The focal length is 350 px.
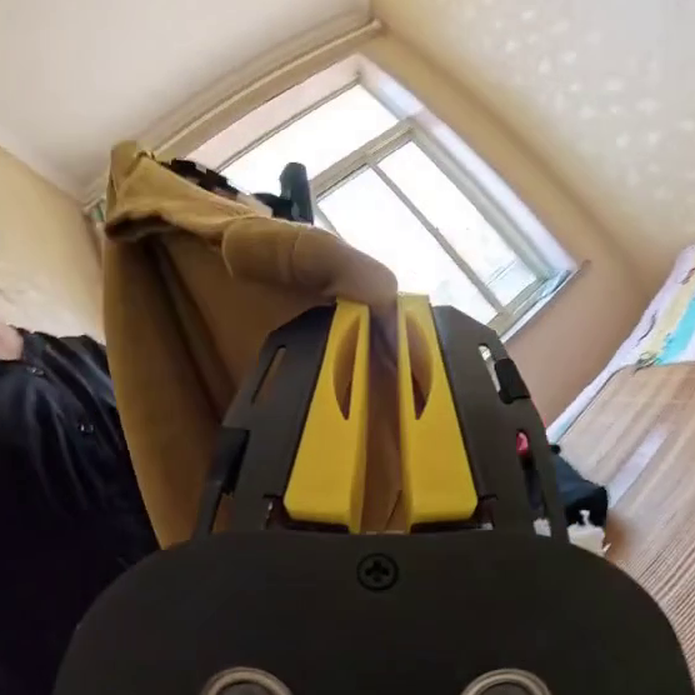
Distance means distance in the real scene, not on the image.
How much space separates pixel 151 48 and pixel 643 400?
9.885ft

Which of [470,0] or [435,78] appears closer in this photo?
[470,0]

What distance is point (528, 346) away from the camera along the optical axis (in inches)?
63.66

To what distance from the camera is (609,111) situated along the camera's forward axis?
108.0cm

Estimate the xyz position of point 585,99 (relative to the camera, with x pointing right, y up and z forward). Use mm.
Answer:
(1129, 1153, 1145)

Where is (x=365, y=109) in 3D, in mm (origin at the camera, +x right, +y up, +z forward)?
(105, 1660, 2096)

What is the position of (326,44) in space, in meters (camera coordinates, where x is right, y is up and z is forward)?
(-0.193, 2.138, 1.908)

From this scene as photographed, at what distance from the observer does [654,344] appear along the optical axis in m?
0.951

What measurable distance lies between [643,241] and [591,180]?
1.430 feet

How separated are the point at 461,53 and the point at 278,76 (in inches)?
49.44

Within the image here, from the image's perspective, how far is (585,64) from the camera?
39.41 inches

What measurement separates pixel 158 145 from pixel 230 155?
53.7cm

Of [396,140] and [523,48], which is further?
[396,140]

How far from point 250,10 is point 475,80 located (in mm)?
1560

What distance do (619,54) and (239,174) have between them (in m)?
2.284

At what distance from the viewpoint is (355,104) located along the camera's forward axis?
2.114 m

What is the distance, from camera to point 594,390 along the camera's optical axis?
1.088 metres

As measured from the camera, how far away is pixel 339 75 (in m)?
2.035

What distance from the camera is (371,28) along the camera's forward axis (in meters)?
1.863

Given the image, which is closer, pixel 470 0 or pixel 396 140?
pixel 470 0

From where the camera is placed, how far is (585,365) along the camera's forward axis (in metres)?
1.543
